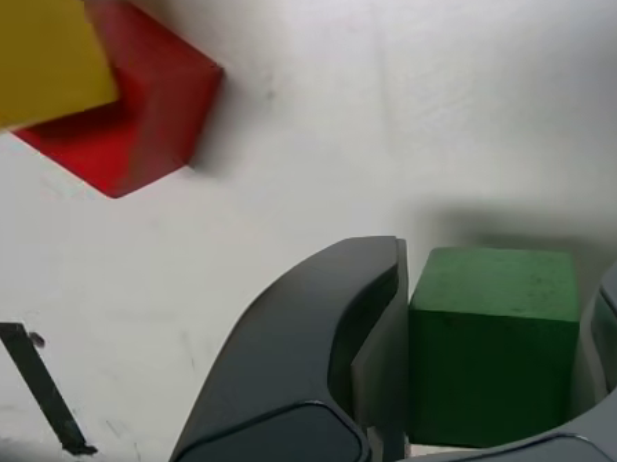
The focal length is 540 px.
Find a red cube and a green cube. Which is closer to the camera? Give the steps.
Red cube: pixel (127, 144), depth ≈ 16.1 cm
Green cube: pixel (481, 382), depth ≈ 11.9 cm
Depths: 11.9 < 16.1
Closer to the camera: green cube
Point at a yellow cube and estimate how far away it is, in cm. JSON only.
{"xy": [29, 65], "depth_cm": 13.1}
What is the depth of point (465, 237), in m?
0.192
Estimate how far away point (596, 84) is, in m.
0.158
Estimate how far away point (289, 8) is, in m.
0.167
